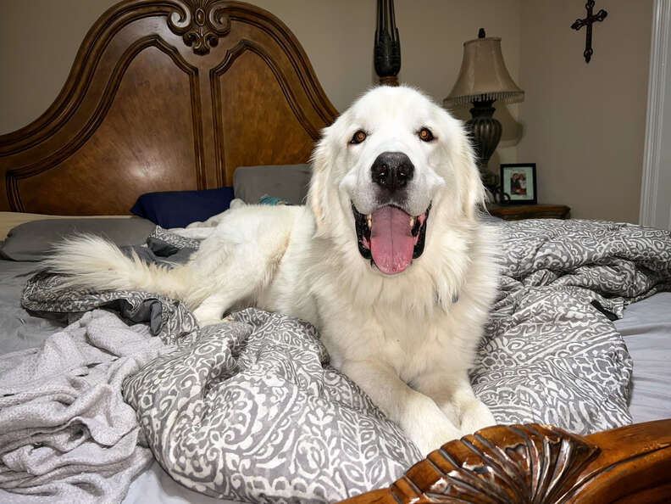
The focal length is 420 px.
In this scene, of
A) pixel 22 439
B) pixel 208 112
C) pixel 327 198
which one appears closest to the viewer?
pixel 22 439

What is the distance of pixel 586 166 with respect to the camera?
147 inches

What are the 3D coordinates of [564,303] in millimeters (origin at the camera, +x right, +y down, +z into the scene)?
(738, 165, 1367)

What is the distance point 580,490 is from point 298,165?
303 centimetres

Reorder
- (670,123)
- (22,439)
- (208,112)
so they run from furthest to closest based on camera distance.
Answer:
(208,112)
(670,123)
(22,439)

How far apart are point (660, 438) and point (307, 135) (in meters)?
3.58

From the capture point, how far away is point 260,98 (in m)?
3.64

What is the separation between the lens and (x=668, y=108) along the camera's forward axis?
286cm

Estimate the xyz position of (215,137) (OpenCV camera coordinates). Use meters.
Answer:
(-1.00, -0.96, 3.55)

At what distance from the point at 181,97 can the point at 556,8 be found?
11.5 feet

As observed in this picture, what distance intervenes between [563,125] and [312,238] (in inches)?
137

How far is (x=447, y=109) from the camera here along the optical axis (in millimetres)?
4418

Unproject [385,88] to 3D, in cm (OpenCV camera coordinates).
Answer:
(16, -54, 141)

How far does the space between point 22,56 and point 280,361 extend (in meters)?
3.53

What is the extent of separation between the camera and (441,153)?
1.38 meters

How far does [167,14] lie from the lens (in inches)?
130

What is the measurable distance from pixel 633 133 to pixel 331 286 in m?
3.09

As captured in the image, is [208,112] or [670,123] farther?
[208,112]

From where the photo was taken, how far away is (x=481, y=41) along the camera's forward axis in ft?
11.9

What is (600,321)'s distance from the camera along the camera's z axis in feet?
4.18

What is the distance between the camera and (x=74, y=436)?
87cm

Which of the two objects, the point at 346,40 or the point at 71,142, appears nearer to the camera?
the point at 71,142
